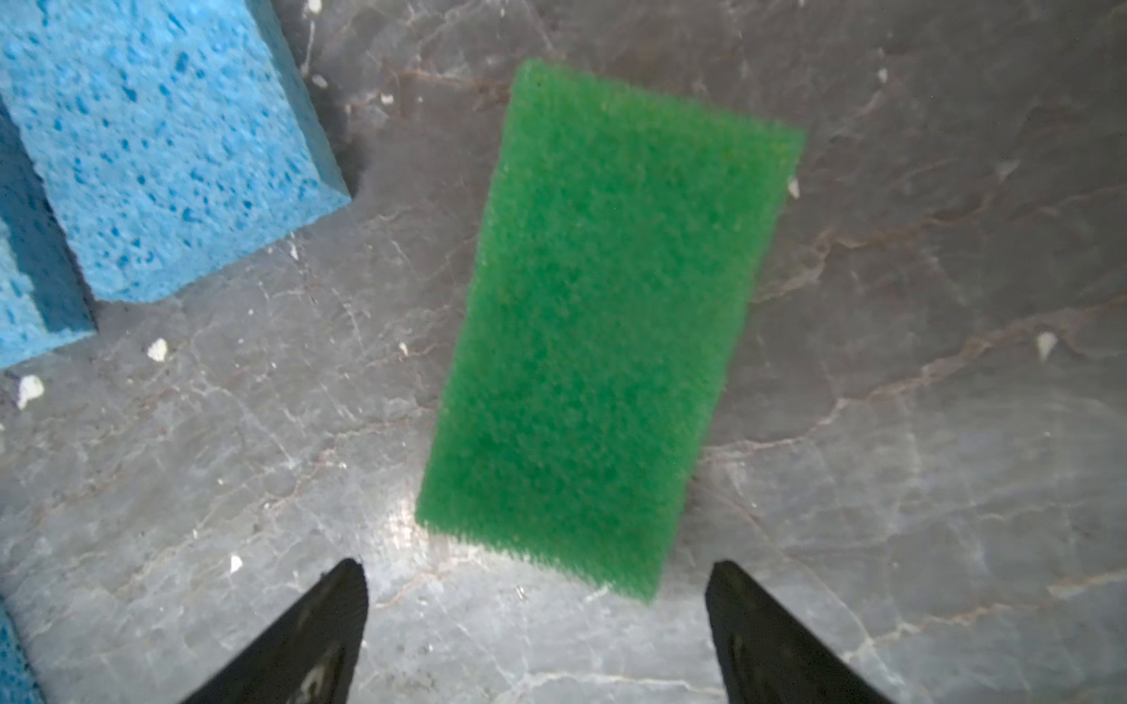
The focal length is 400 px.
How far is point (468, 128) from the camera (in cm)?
11.5
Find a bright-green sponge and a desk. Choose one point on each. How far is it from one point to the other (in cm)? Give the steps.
Bright-green sponge: at (608, 324), depth ~ 10.0 cm
Desk: at (914, 426), depth ~ 11.2 cm
Gap in the image plane ~ 9.3 cm
Depth gap = 11.2 - 10.0 = 1.2 cm
Distance = sqrt(gap in the image plane**2 + depth gap**2) = sqrt(9.3**2 + 1.2**2) = 9.4 cm
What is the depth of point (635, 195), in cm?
9.6
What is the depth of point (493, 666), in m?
0.132
